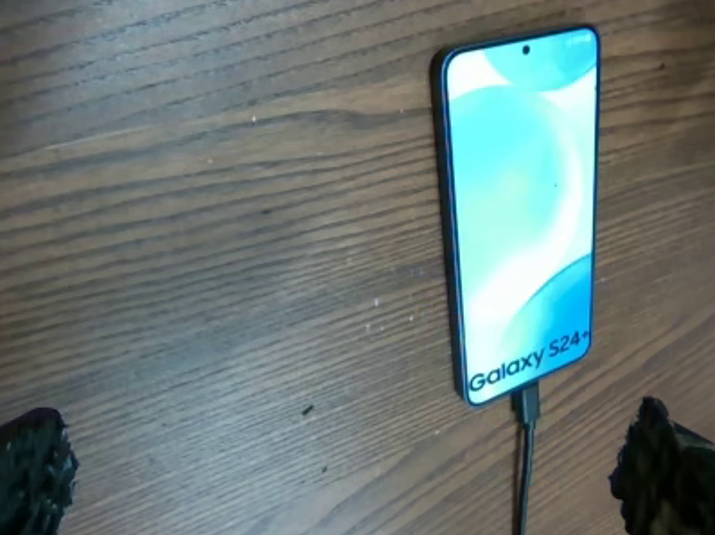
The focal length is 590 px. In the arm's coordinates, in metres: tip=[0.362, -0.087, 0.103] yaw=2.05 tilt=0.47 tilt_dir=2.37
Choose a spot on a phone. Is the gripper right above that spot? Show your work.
Phone: pixel (512, 83)
Where the gripper would land: (203, 243)
Error right in the picture ≈ 0.117 m
Error up in the picture ≈ 0.050 m
Picture right, in the arm's axes = (cos(yaw), sin(yaw)) = (cos(2.05), sin(2.05)) = (-0.461, 0.887)
Picture up, in the arm's axes = (-sin(yaw), cos(yaw)) = (-0.887, -0.461)
Move = error right × picture right + error up × picture up = 0.117 × (-0.461, 0.887) + 0.050 × (-0.887, -0.461) = (-0.098, 0.081) m
Goal = tip + move = (0.362, -0.087) + (-0.098, 0.081) = (0.264, -0.006) m
Length of the move = √((-0.098)² + 0.081²) = 0.127 m
Lined up (within 0.02 m)? 0.127 ≥ 0.02, so no
